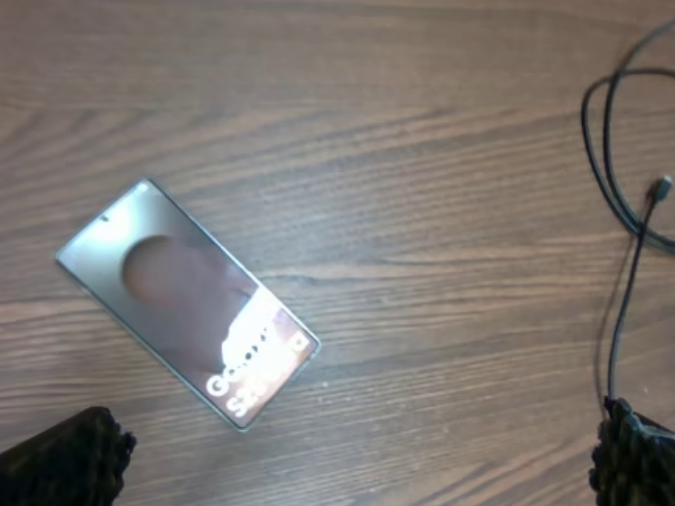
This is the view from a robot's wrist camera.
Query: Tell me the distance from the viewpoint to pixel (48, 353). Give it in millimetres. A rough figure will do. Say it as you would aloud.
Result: Three hundred seventeen millimetres.
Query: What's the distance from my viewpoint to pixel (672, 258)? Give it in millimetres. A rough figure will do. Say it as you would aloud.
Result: Four hundred fifty-five millimetres.
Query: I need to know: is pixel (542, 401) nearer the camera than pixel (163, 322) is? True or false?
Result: False.
